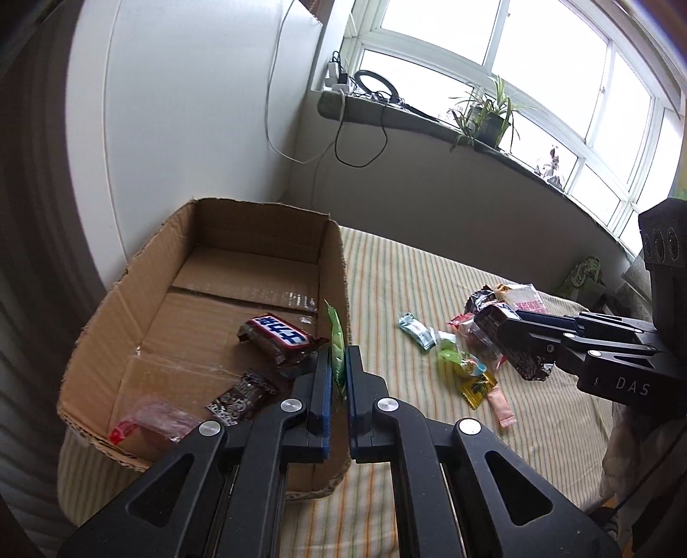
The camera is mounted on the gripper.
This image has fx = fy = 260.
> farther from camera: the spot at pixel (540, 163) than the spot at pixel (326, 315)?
yes
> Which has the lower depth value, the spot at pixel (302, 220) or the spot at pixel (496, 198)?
the spot at pixel (302, 220)
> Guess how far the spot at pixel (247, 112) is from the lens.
roughly 32.5 cm
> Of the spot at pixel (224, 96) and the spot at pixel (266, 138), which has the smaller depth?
the spot at pixel (224, 96)
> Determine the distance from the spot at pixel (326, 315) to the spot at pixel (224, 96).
roughly 29.4 cm
